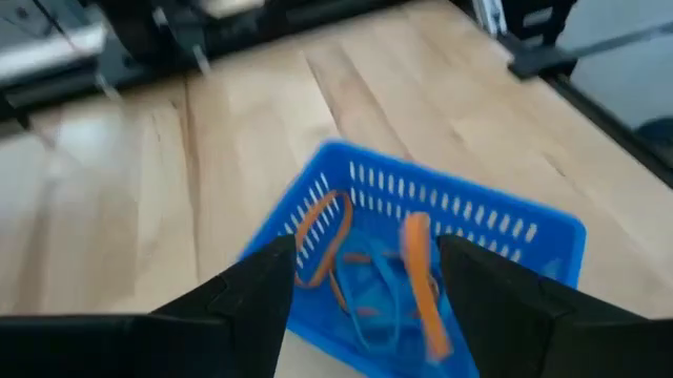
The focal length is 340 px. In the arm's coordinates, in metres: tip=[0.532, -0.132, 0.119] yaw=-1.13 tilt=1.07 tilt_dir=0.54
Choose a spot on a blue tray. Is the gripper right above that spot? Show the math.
Blue tray: at (517, 227)
Spot straight below the gripper: (394, 352)
Error right in the picture ≈ 0.077 m
Error up in the picture ≈ 0.052 m
Picture right, in the arm's axes = (cos(yaw), sin(yaw)) = (cos(-1.13), sin(-1.13)) = (0.427, -0.904)
Picture up, in the arm's axes = (-sin(yaw), cos(yaw)) = (0.904, 0.427)
Move = error right × picture right + error up × picture up = 0.077 × (0.427, -0.904) + 0.052 × (0.904, 0.427) = (0.080, -0.047) m
New position = tip + move = (0.532, -0.132) + (0.080, -0.047) = (0.612, -0.179) m
Distance to move = √(0.080² + (-0.047)²) = 0.093 m
Lined up (within 0.02 m)? 0.093 ≥ 0.02, so no
